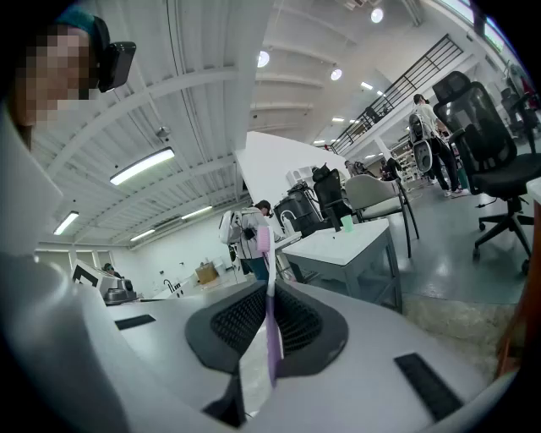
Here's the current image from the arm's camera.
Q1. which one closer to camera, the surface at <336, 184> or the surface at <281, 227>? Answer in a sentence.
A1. The nearer one is the surface at <336, 184>.

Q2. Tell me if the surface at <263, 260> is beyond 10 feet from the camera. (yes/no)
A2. no

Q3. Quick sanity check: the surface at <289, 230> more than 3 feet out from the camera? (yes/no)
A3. yes

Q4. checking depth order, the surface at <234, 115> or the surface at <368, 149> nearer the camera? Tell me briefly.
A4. Going with the surface at <234, 115>.

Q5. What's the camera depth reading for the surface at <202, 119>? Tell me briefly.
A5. Roughly 4.9 feet from the viewpoint.

